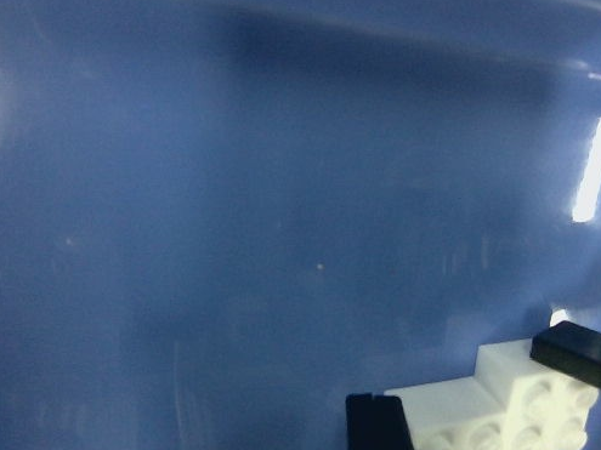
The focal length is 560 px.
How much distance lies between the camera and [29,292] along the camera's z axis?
13.2cm

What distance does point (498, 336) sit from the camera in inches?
7.11

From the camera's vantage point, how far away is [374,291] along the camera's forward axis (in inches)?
6.31

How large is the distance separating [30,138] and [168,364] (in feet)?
0.213

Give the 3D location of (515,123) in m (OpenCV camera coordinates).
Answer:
(0.060, -0.029, 0.156)

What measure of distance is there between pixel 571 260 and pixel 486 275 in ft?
0.107

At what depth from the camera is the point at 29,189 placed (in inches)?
4.91

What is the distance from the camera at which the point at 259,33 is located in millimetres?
128

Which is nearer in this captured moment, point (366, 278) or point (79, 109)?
point (79, 109)

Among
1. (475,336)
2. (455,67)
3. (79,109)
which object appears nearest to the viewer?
(79,109)

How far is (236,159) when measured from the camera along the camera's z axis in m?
0.136

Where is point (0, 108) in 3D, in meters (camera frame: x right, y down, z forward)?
(-0.061, -0.024, 0.118)

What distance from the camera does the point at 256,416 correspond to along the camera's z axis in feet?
0.533

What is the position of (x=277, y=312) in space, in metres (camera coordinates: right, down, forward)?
(-0.006, 0.024, 0.153)

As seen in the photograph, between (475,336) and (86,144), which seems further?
(475,336)

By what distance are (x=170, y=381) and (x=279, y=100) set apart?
7.9cm

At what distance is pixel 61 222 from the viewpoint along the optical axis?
12.9 cm

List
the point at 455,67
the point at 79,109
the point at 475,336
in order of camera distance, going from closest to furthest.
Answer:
the point at 79,109
the point at 455,67
the point at 475,336

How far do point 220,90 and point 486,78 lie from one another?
71mm

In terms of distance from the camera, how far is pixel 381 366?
17.0 cm

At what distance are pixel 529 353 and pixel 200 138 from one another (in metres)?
0.122

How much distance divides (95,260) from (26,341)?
1.00 inches

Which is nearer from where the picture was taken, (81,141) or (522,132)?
(81,141)
